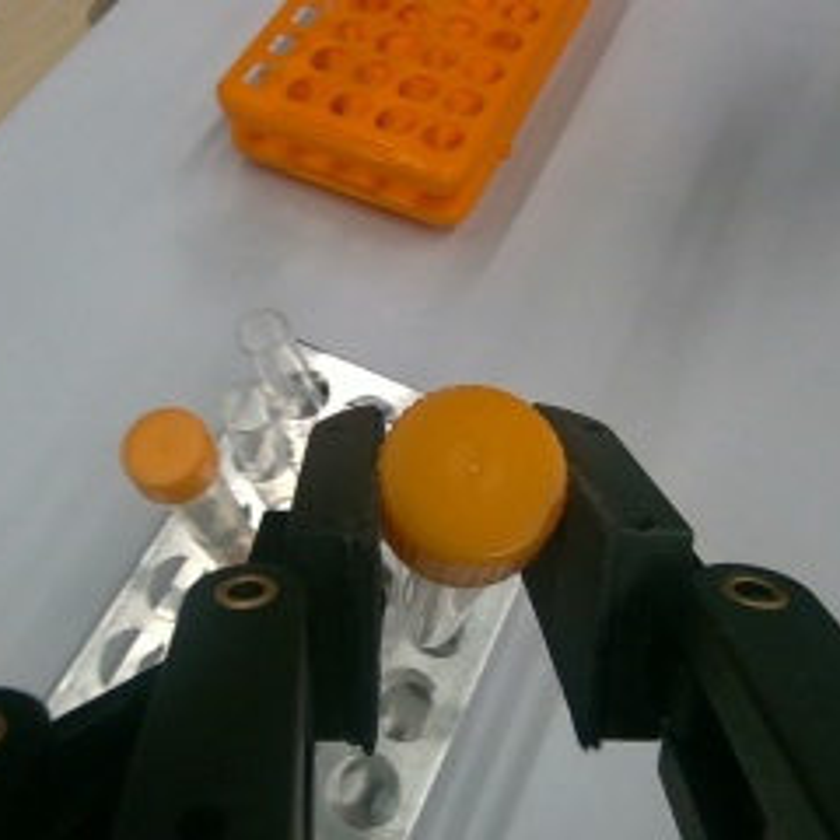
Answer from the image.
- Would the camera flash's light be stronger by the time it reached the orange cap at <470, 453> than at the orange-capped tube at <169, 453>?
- yes
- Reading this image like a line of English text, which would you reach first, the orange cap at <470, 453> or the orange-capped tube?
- the orange-capped tube
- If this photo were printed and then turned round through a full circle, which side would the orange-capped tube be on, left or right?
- left
